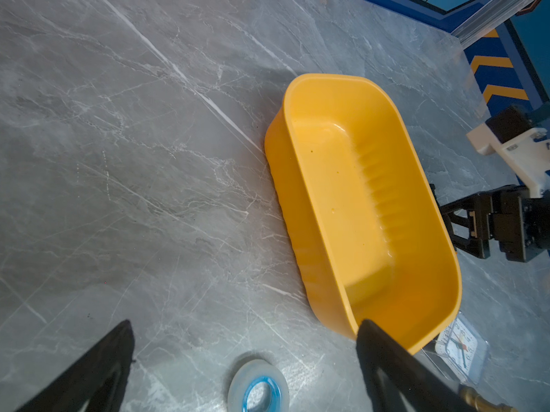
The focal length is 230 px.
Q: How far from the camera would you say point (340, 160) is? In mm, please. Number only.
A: 318
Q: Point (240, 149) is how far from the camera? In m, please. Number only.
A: 0.242
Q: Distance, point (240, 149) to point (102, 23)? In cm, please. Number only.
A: 17.1
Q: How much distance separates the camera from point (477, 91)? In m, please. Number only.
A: 0.617
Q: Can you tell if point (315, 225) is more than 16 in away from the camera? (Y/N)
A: N
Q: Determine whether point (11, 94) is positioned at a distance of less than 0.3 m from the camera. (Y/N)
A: Y
